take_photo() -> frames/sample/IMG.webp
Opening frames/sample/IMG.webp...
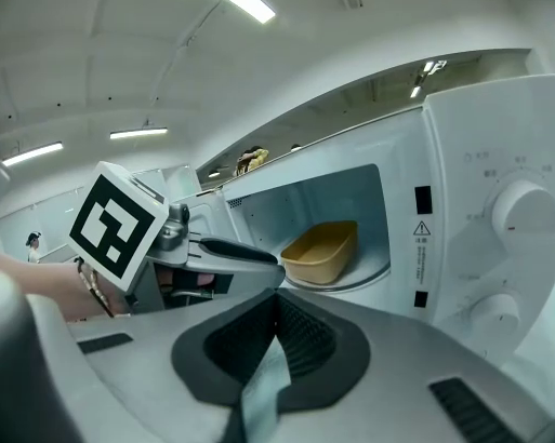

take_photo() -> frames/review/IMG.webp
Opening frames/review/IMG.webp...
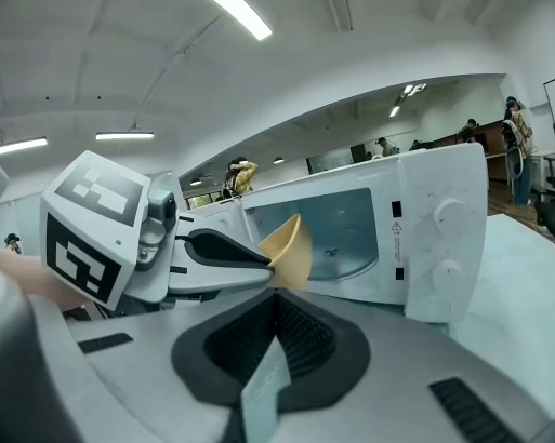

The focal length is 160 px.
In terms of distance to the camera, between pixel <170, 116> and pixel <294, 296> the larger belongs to pixel <170, 116>.
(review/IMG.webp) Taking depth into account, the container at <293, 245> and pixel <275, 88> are 3.30 m apart.
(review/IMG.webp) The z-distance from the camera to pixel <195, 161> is 3.84 m.
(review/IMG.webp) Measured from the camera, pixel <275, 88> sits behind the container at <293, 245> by 2.22 m.
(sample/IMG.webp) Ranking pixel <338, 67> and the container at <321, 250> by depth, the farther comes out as pixel <338, 67>.
